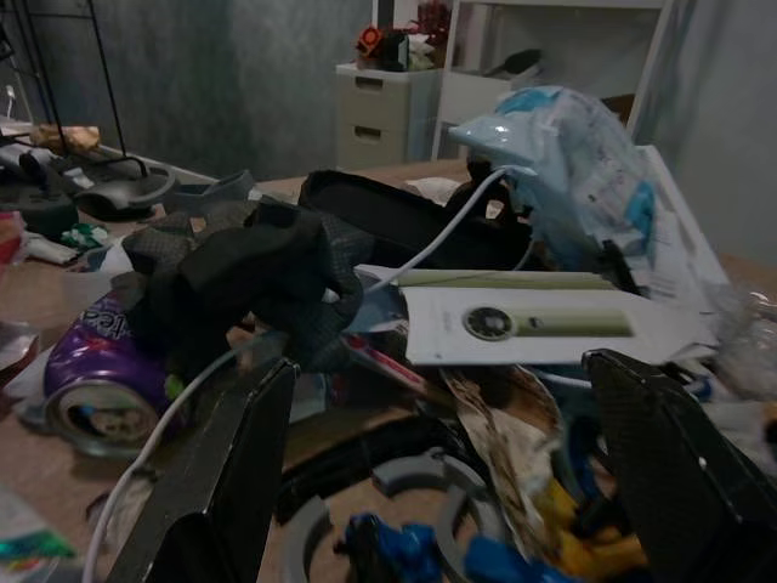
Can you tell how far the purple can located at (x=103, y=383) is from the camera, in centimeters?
Its depth is about 21.9cm.
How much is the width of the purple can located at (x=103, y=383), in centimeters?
About 6.1cm, judging by the image.
